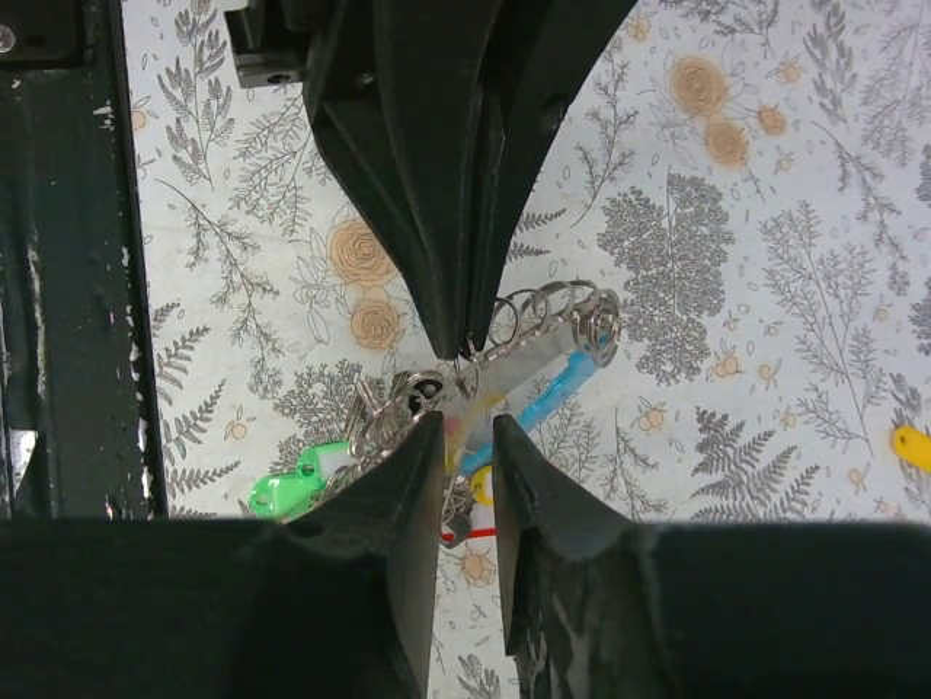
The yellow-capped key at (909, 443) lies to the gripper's right.
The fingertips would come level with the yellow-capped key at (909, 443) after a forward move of 0.105 meters.
